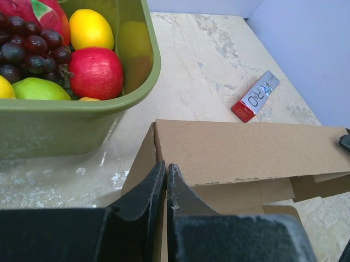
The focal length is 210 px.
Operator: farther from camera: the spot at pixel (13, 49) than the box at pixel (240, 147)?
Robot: yes
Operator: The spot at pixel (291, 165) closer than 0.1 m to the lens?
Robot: no
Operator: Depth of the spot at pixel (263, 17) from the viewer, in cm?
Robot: 75.2 cm
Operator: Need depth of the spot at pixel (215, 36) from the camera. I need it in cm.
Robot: 61.3 cm
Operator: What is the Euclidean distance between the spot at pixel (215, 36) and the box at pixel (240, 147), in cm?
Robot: 51.9 cm
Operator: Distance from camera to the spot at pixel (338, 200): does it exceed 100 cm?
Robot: no
